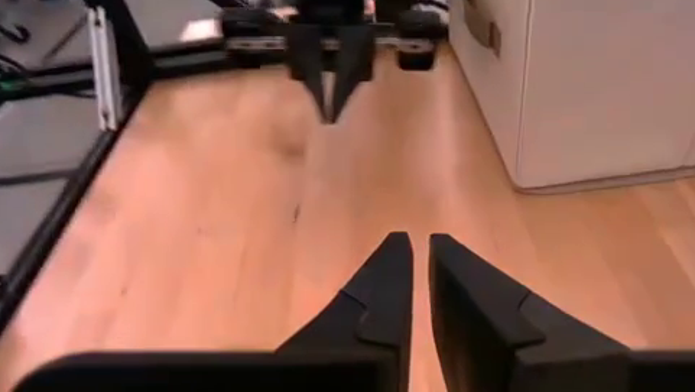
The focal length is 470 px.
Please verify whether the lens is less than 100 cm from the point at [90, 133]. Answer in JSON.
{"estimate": true}
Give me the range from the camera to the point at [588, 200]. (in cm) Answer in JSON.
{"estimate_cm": 38.8}
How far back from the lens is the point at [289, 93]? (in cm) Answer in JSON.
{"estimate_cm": 60.3}
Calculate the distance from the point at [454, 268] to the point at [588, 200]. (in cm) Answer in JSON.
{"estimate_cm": 35.9}
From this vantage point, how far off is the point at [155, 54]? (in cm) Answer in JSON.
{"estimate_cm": 70.7}
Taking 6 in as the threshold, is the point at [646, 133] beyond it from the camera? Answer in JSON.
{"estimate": true}
